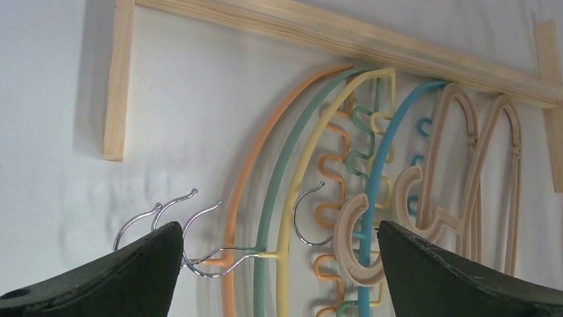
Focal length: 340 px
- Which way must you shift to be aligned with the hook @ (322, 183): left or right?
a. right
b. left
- a. right
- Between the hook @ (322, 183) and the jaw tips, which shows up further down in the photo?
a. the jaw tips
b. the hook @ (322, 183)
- a. the jaw tips
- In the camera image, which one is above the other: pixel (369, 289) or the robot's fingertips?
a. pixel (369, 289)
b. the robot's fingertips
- b. the robot's fingertips
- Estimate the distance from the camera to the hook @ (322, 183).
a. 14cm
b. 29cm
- b. 29cm
